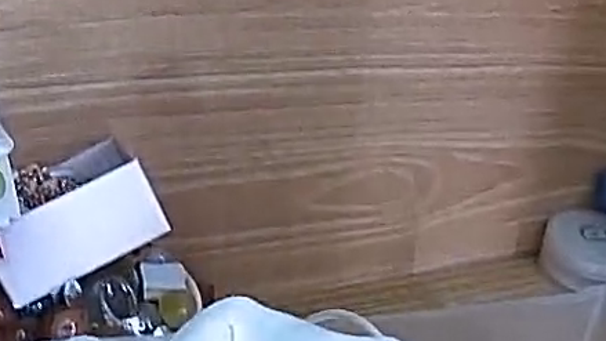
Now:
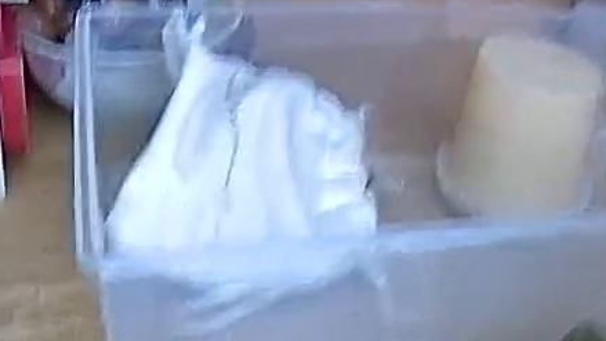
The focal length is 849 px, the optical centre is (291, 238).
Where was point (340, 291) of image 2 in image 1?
out of view
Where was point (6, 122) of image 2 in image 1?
out of view
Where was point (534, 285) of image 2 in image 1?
out of view
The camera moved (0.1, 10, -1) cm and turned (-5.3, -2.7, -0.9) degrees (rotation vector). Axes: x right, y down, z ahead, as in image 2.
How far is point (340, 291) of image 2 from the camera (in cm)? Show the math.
Match in image 1: out of view, so can't triangulate
Depth by eye ≈ 22.9 cm
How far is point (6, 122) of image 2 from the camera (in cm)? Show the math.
Match in image 1: out of view, so can't triangulate
Depth by eye ≈ 33.4 cm
